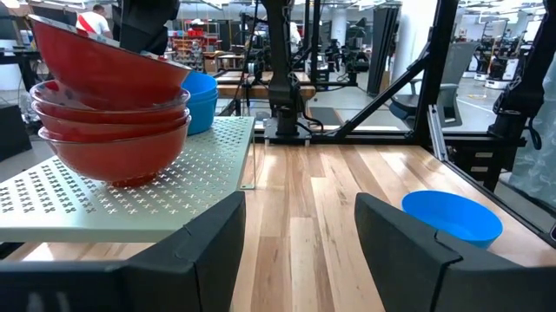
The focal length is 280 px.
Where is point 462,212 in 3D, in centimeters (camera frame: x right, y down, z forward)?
(27.0, 8.1, 41.2)

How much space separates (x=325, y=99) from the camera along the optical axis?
397.0 cm

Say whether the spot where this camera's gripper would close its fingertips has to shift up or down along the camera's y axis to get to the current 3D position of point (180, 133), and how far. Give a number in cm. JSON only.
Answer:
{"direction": "up", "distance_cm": 4.0}

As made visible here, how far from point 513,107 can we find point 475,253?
0.873 m

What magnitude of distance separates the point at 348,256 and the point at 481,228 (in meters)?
0.188

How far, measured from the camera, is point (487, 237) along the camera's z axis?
358mm

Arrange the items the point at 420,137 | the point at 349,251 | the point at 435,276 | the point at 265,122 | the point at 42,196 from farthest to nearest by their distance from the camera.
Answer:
the point at 265,122
the point at 420,137
the point at 349,251
the point at 42,196
the point at 435,276

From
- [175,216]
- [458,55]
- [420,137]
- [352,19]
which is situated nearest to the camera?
[175,216]

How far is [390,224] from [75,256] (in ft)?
1.409

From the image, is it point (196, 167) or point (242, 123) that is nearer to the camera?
point (196, 167)

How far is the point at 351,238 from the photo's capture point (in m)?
0.402

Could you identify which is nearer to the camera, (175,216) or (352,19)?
(175,216)

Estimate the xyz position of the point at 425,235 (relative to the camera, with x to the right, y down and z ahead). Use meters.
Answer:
(0.037, 0.020, 0.072)

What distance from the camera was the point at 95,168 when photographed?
220 mm

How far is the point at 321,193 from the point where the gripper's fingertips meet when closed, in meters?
0.421

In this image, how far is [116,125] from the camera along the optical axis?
20.5cm

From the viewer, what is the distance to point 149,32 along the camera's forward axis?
0.290 metres

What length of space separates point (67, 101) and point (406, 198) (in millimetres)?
414

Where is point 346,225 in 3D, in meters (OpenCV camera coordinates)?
(0.101, 0.103, 0.431)

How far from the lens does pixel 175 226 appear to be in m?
0.202

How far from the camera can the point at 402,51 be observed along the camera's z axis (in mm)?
3572

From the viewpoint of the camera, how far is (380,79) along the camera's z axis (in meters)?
3.406

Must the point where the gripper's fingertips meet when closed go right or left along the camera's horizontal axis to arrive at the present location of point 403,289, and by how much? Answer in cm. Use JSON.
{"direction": "right", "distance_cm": 2.3}

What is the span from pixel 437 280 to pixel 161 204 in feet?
0.702

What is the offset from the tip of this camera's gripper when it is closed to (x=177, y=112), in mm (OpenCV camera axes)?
(-96, -58, 128)

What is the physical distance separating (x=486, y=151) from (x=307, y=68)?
1.684m
